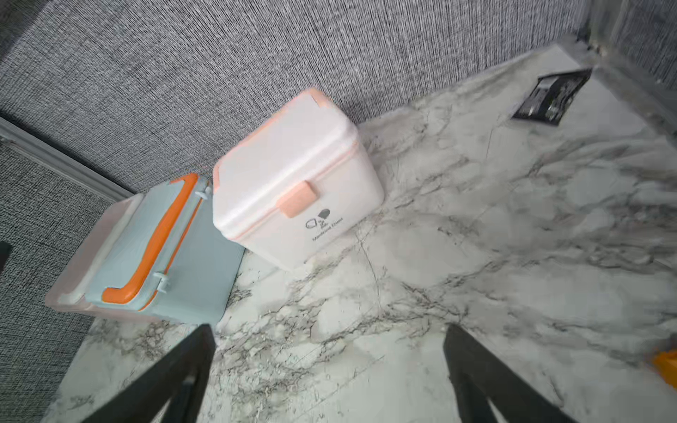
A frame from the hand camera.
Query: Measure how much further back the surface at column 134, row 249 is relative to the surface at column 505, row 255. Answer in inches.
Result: The depth gap between the surface at column 505, row 255 and the farther surface at column 134, row 249 is 3.8 inches.
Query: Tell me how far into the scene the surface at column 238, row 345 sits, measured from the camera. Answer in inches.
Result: The range from the camera to the surface at column 238, row 345 is 14.8 inches.
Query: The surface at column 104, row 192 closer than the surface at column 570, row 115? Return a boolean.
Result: False
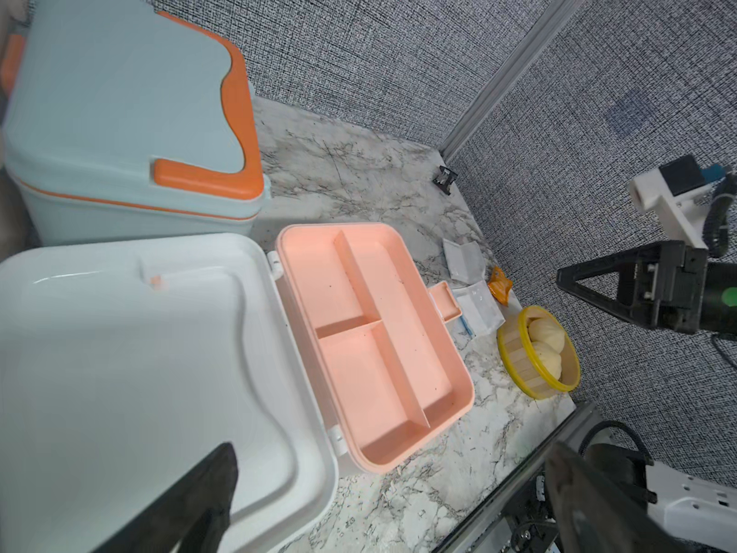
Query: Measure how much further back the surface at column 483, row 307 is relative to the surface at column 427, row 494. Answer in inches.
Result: The depth gap between the surface at column 427, row 494 and the farther surface at column 483, row 307 is 8.8 inches.
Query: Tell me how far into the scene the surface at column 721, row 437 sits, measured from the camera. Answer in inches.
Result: The range from the camera to the surface at column 721, row 437 is 20.0 inches.
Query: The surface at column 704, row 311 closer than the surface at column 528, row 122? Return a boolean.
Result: True
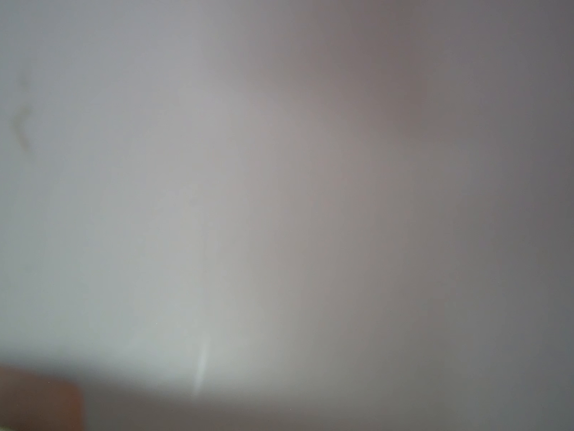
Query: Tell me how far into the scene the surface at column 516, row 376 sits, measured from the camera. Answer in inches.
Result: The range from the camera to the surface at column 516, row 376 is 6.9 inches.
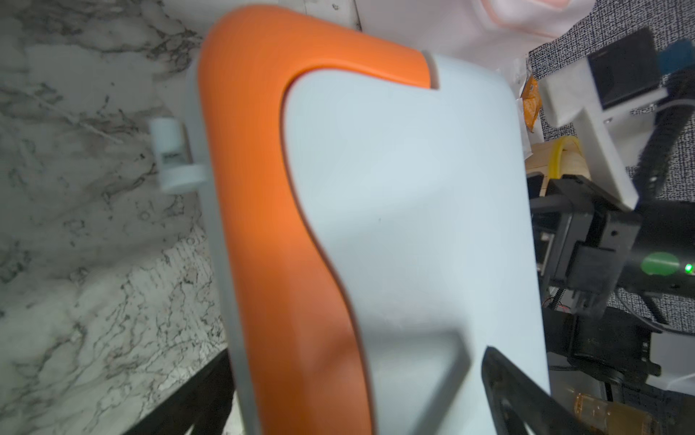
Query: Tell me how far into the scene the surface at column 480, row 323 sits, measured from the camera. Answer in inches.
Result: The range from the camera to the surface at column 480, row 323 is 3.7 inches.
